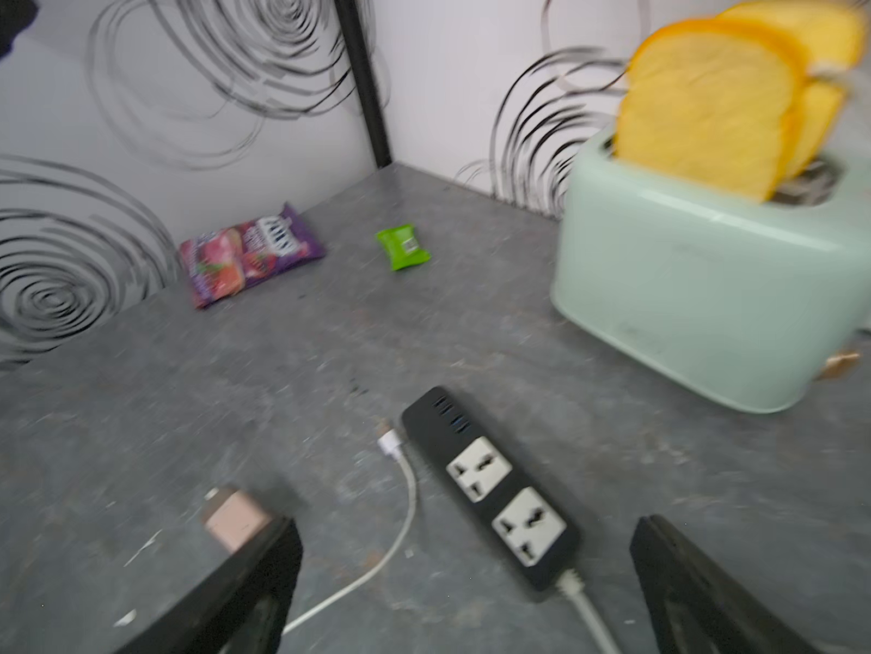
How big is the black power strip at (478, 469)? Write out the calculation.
Real size ≈ 15.5 cm
Opposite edges: (418, 400), (564, 569)
Size in the image = √((564 - 418)² + (569 - 400)²) = 223 px
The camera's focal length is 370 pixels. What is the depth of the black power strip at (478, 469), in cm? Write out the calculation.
Distance = focal length × real size / size in the image = 370 × 15.5 / 223 = 25.7 cm
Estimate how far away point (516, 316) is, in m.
0.408
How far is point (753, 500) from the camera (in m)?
0.267
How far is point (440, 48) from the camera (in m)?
0.538
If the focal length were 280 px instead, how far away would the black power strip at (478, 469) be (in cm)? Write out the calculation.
Distance = focal length × real size / size in the image = 280 × 15.5 / 223 = 19.5 cm
